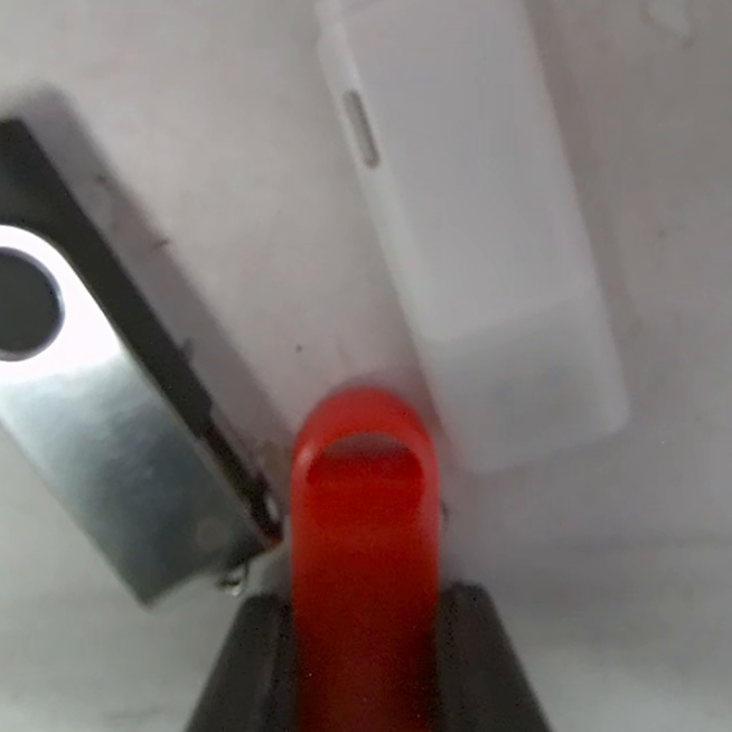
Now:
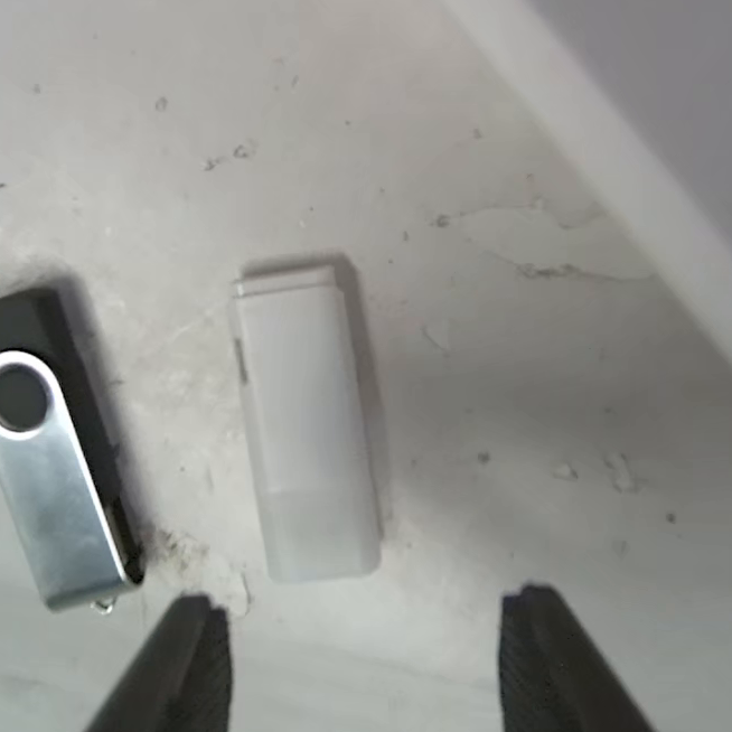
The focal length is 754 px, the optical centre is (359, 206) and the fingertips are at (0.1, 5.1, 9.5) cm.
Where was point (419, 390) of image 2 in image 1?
[651, 114]
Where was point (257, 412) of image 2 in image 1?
[399, 222]
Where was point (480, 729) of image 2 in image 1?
out of view
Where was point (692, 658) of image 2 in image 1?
out of view
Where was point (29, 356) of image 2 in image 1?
[3, 229]
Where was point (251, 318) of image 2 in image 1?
[361, 54]
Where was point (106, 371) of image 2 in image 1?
[140, 229]
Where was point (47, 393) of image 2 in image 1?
[51, 281]
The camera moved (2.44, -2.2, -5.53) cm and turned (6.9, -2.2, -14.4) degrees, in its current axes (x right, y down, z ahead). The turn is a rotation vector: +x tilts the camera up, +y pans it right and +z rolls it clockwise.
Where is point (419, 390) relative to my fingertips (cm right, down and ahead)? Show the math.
Match in image 1: (651, 114)
Lens distortion: small
Corrected for the turn = (651, 114) rotated by (-6.9, 2.2, 14.4) degrees = (687, 284)
Shift in x = 687 - 419 = 268 px
Pixels from centre = 687 - 359 = 328 px
Depth = (focal length · move right - pixels from centre · move ahead) / shift = (754 · 2.44 - 328 · (-5.53)) / 268 = (1839.76 - (-1813.84)) / 268 = 3653.6 / 268 = 13.6 cm
Right of the camera ≈ 1.1 cm
Down from the camera ≈ 3.1 cm
From the fingertips = (right, down, depth) - fingertips = (1.1, 3.1, 13.6) - (0.1, 5.1, 9.5) = (1.0, -2.0, 4.1) cm
Between the fingers? no
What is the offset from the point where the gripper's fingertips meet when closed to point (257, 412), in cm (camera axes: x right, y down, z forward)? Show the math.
Match in image 1: (399, 222)
Lens distortion: small
Corrected for the turn = (399, 222) rotated by (-6.9, 2.2, 14.4) degrees = (412, 326)
Shift in x = 412 - 257 = 155 px
Pixels from centre = 412 - 359 = 53 px
Depth = (focal length · move right - pixels from centre · move ahead) / shift = (754 · 2.44 - 53 · (-5.53)) / 155 = (1839.76 - (-293.09)) / 155 = 2132.85 / 155 = 13.8 cm
Right of the camera ≈ -1.8 cm
Down from the camera ≈ 3.5 cm
From the fingertips = (right, down, depth) - fingertips = (-1.8, 3.5, 13.8) - (0.1, 5.1, 9.5) = (-1.9, -1.6, 4.3) cm
Between the fingers? no
